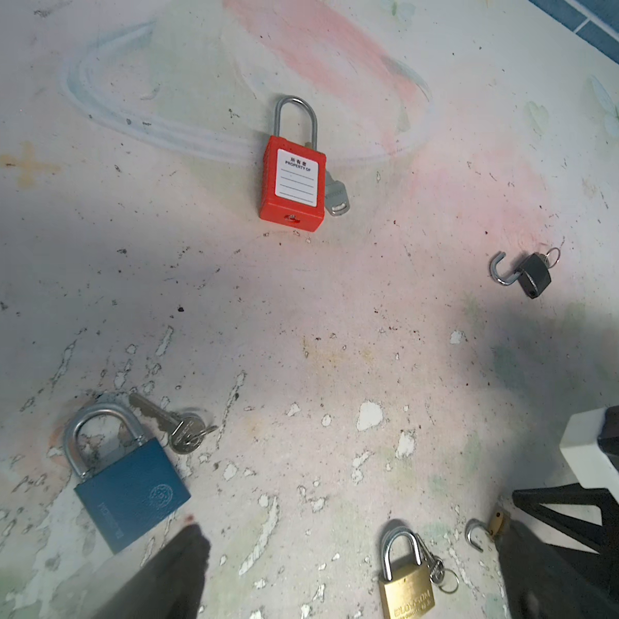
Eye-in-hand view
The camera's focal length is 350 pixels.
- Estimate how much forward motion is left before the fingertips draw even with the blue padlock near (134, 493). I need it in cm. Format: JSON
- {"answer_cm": 5.7}
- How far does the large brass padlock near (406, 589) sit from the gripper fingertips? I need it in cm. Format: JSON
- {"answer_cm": 16.7}
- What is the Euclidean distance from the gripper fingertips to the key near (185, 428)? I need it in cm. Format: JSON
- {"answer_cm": 13.0}
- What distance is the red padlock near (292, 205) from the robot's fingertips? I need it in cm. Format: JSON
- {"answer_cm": 18.3}
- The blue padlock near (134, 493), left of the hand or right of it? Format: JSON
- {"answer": "left"}
